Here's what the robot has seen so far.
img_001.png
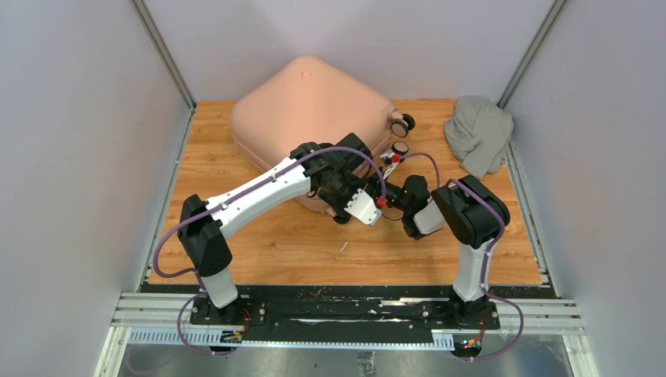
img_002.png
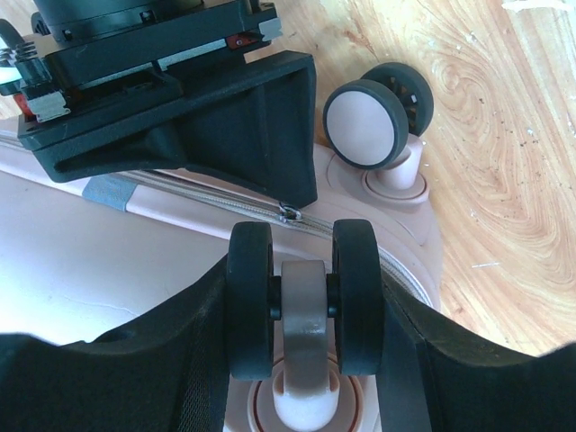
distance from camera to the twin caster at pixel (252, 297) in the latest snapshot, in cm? About 11.0 cm.
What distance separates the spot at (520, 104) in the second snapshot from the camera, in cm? About 22.9 cm.
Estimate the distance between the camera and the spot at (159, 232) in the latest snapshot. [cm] About 20.9 cm.
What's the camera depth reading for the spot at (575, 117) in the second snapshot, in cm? About 21.9 cm.
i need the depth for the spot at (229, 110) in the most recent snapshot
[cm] About 15.3 cm.
